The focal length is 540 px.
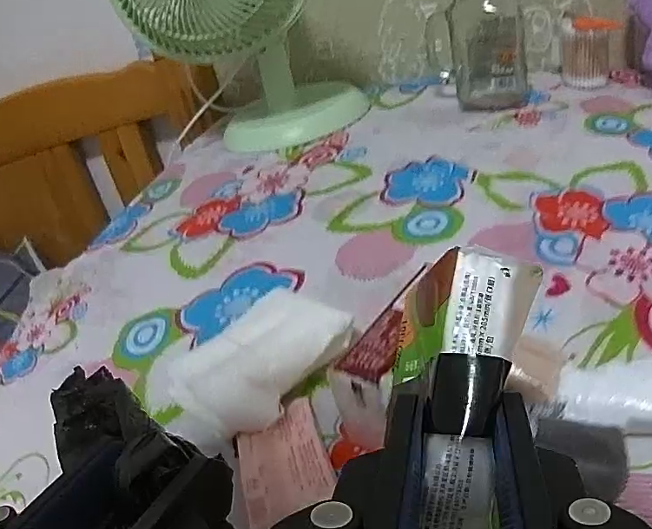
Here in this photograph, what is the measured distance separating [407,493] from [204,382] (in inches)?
6.99

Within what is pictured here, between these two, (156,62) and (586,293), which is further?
(156,62)

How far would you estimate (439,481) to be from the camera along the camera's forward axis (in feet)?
0.34

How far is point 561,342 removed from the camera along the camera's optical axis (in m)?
0.24

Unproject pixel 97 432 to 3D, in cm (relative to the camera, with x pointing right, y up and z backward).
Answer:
(-7.7, -5.2, -15.7)

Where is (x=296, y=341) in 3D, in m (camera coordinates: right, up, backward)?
(-0.015, -0.037, -0.257)

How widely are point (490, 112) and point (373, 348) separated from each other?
0.39 meters

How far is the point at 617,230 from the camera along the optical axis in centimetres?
30.3

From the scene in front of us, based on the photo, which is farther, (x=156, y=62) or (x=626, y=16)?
(x=156, y=62)

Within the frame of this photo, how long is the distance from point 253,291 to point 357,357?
0.529 feet

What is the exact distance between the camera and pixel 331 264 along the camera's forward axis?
352 millimetres

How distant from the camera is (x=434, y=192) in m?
0.40

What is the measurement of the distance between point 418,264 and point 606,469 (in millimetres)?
193

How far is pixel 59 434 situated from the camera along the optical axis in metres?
0.16

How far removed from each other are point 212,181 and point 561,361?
0.40 m

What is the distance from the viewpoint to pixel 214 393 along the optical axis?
23.9 centimetres

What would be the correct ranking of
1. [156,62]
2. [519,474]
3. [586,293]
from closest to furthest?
[519,474], [586,293], [156,62]

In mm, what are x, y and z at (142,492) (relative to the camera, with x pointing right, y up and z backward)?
(-52, -59, -130)

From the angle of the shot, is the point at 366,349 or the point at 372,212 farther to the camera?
the point at 372,212

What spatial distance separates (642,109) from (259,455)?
47.3 centimetres

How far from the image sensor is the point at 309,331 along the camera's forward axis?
0.26 m

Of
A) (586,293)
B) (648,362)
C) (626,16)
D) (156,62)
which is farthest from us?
(156,62)

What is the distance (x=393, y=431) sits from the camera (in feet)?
0.34
